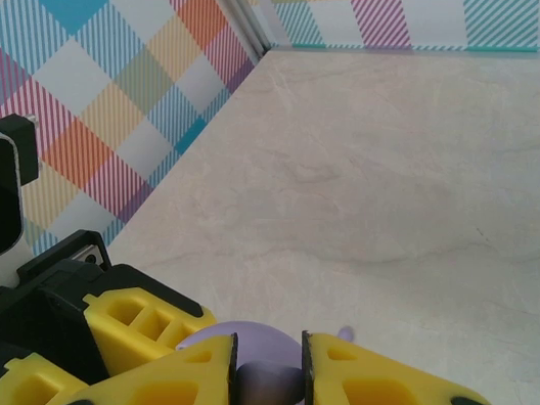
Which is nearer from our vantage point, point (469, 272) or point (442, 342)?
point (442, 342)

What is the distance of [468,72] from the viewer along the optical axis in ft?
1.780

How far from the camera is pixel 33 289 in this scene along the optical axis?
13.3 centimetres

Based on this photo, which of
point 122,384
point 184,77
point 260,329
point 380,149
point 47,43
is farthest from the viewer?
point 184,77

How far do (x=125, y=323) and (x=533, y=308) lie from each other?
0.357m

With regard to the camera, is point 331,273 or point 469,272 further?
point 331,273

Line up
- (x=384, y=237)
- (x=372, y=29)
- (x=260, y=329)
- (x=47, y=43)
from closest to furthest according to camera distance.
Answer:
(x=260, y=329), (x=384, y=237), (x=47, y=43), (x=372, y=29)

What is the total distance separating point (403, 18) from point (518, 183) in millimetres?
325

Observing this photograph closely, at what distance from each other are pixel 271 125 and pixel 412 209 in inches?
11.68

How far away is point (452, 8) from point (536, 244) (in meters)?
0.351

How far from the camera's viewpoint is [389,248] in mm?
447

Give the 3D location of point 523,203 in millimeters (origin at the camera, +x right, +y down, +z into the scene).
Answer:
(257, 1, 409)

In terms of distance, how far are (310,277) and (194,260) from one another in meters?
0.184

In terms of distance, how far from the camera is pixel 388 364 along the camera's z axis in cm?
7.3

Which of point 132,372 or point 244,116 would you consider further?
point 244,116

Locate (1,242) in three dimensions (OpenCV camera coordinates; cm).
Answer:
(-8.0, 1.2, 11.7)

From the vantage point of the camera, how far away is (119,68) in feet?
2.222

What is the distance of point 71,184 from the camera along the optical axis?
2.198ft

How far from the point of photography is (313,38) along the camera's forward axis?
76.4 centimetres

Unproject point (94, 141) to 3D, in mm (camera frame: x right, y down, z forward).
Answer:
(-300, -104, 680)

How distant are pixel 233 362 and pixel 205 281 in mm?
473

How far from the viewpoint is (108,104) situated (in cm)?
68.1

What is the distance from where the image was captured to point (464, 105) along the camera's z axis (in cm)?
51.4
